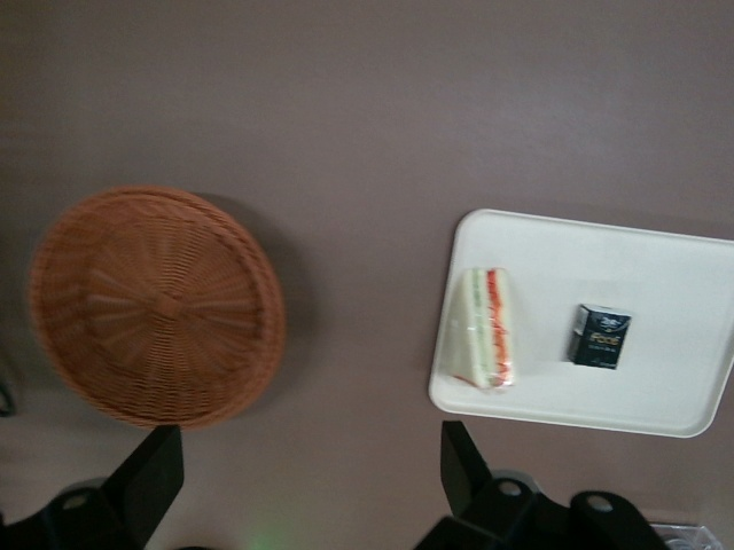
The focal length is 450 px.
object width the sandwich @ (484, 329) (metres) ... 0.077
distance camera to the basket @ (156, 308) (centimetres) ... 54.8
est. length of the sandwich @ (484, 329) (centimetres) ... 15.7
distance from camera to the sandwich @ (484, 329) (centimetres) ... 55.7
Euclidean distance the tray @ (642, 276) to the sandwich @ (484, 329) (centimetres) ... 20.2
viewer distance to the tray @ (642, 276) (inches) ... 21.3
